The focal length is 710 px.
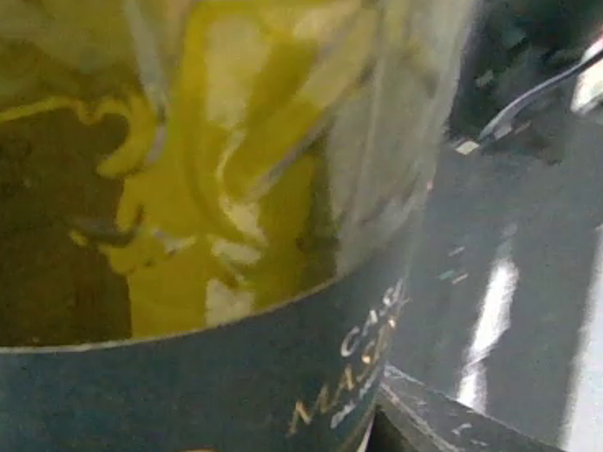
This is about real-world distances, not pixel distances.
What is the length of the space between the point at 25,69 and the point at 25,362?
0.073 feet

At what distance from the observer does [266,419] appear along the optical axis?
0.063m

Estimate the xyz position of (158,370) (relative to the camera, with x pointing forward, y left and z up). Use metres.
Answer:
(0.054, 0.011, -0.011)

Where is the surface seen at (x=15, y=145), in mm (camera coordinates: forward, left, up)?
(47, 20, 6)

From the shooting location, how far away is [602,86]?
493 millimetres

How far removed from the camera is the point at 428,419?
9.9 centimetres

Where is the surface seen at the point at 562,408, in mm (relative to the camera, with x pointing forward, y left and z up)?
(399, -132, -95)

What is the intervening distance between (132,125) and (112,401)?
0.072ft

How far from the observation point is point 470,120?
452 millimetres

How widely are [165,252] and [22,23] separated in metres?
0.019

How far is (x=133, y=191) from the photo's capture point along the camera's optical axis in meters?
0.050

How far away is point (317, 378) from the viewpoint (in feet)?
0.217

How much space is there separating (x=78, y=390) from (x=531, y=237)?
0.410 metres

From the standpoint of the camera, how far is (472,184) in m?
0.444

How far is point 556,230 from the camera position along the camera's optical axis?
0.442 meters

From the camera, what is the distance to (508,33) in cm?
46.5
